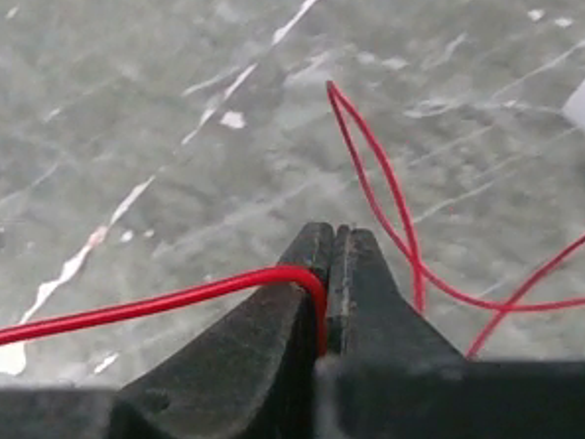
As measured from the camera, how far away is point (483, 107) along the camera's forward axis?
312 millimetres

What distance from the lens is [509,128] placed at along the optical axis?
0.310 metres

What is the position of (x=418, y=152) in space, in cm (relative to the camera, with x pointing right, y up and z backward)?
(4.8, 2.5, -31.6)

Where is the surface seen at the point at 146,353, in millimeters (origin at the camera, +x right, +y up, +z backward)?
(-54, -49, -334)

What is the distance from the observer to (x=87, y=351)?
338 millimetres

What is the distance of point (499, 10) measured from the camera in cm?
31.3

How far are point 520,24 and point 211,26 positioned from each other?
120 millimetres

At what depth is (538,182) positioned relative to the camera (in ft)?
1.004

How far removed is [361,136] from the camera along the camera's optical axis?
0.321 metres

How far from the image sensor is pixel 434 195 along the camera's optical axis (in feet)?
1.030

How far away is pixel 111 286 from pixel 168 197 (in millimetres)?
40

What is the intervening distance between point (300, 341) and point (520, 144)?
23.3cm

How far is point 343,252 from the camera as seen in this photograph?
12.5cm

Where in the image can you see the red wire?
(16, 331)

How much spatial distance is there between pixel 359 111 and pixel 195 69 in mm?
67
